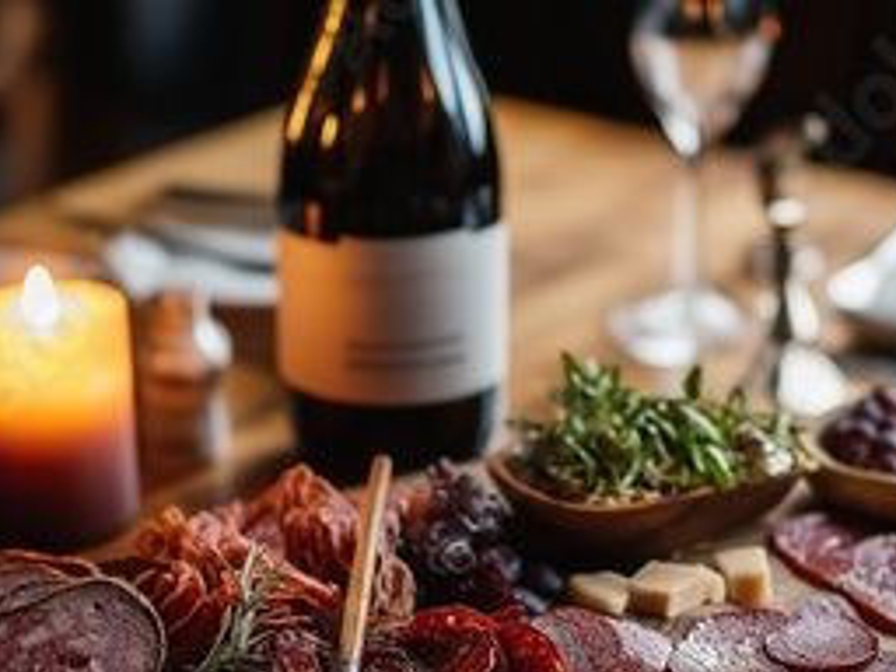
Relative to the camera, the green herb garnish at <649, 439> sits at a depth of 4.3 ft.
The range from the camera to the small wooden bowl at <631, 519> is 4.2 ft.
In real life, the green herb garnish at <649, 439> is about 0.4 ft long.
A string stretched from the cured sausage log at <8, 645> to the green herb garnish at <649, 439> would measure 1.0 ft.
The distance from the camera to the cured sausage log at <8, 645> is 3.8 ft.
